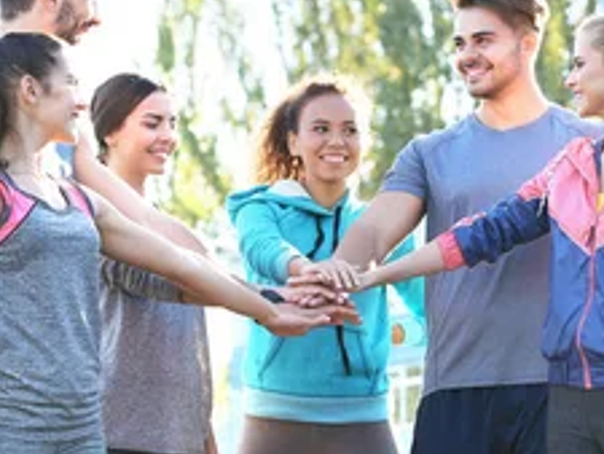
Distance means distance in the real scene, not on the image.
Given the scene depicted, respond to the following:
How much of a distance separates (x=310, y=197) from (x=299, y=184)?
1.9 inches

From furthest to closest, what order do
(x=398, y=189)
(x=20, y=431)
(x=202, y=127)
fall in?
(x=202, y=127), (x=398, y=189), (x=20, y=431)

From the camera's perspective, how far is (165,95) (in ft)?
25.3

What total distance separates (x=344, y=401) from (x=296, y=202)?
21.8 inches

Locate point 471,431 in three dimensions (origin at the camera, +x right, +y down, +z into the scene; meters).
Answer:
(0.43, 0.52, 7.23)

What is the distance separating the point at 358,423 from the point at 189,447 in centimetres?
52

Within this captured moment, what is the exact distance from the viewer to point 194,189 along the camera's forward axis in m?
50.3

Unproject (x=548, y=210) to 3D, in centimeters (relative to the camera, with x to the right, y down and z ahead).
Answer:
(61, -4, 705)

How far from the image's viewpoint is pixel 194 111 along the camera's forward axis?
50356mm

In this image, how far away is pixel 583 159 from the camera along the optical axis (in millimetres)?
7019

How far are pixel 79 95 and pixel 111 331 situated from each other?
2.88 feet

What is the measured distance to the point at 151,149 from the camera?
299 inches

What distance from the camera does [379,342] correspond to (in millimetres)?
7602

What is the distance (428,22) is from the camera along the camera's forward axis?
50848 mm

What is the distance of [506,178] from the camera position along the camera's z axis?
741cm

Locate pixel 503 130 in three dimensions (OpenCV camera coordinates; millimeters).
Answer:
(534, -256, 7520)

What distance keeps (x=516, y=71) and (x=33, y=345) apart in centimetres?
168

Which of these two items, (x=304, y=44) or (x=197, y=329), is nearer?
(x=197, y=329)

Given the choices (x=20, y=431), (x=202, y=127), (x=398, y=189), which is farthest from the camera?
(x=202, y=127)

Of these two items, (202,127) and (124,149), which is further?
(202,127)

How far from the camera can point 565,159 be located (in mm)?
7078

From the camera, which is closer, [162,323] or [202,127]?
[162,323]

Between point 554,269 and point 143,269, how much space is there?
1021 millimetres
